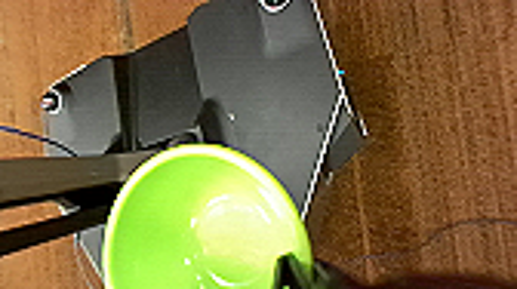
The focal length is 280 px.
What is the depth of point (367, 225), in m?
0.664
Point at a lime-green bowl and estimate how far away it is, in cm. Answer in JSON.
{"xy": [204, 232], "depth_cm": 18.1}
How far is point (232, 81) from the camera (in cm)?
46.4
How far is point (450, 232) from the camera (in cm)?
61.4
